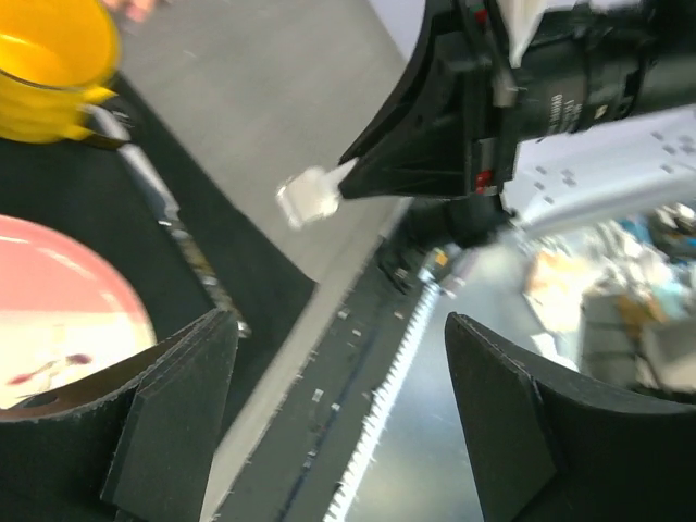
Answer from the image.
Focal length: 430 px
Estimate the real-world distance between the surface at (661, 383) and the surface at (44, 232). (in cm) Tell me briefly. My estimate is 391.8 cm.
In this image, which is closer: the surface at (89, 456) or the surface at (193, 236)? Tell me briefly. The surface at (89, 456) is the nearer one.
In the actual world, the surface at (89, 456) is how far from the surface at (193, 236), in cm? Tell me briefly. Close to 31.6 cm.
